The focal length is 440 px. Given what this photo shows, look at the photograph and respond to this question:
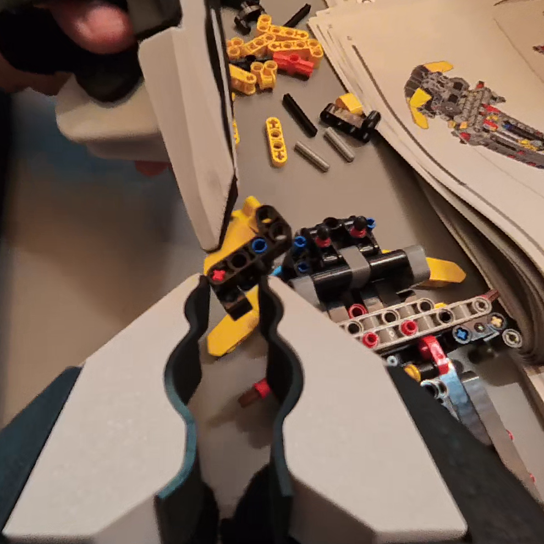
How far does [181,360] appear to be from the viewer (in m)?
0.096

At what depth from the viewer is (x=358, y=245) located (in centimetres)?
18.6

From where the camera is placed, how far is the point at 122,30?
0.470 ft

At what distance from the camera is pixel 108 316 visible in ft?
0.617

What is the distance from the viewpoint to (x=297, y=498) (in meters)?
0.066

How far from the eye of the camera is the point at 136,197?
0.222 metres

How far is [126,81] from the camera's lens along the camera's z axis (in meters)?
0.152

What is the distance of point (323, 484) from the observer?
67mm

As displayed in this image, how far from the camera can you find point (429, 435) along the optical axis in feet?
0.255
